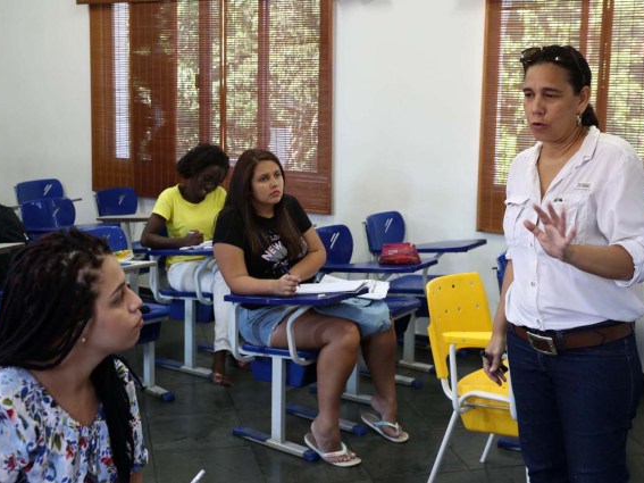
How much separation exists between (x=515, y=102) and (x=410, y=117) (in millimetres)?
690

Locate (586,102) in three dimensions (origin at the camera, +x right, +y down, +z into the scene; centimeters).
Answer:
(63, -33, 209)

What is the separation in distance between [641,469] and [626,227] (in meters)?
2.08

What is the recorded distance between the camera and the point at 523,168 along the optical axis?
2.16 metres

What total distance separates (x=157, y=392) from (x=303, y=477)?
126 centimetres

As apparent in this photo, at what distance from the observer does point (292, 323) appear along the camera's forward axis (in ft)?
11.7

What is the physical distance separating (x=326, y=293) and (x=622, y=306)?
1.59 metres

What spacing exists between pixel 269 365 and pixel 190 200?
5.20 feet

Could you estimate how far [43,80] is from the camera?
7.28 m

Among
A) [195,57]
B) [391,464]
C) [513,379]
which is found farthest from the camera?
[195,57]

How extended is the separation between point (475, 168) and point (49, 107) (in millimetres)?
3838

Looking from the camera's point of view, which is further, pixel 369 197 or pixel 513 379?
pixel 369 197

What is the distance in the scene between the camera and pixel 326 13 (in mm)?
5629

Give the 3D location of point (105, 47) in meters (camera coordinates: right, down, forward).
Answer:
(-1.71, -1.53, 6.87)

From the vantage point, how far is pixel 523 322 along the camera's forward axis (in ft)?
6.83

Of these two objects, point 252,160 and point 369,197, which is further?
point 369,197

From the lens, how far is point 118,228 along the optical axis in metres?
4.63

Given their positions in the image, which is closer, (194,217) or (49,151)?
(194,217)

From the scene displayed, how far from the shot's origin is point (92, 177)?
7.05 m

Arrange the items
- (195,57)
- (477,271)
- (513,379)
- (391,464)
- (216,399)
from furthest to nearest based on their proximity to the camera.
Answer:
(195,57), (477,271), (216,399), (391,464), (513,379)

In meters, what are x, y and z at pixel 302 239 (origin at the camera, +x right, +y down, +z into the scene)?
(-0.09, -0.01, 3.95)

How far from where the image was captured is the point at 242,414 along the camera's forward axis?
4247mm

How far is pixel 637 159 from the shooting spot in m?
1.99
